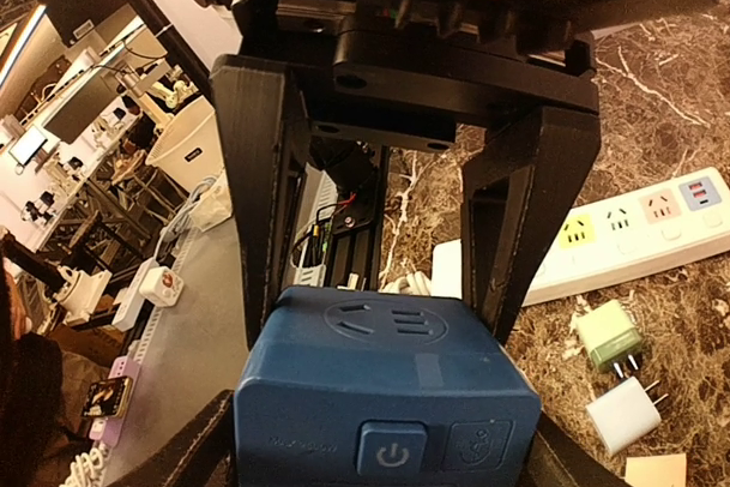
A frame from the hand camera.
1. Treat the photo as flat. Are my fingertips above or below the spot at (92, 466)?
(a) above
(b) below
a
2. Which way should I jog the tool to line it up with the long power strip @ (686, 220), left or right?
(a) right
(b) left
a
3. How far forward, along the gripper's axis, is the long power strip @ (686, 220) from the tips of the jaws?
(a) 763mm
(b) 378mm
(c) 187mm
c
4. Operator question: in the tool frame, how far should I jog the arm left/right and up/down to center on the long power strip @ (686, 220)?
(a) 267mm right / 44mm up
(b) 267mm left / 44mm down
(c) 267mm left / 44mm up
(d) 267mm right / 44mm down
d
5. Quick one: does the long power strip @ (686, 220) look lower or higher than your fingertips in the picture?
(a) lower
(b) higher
b
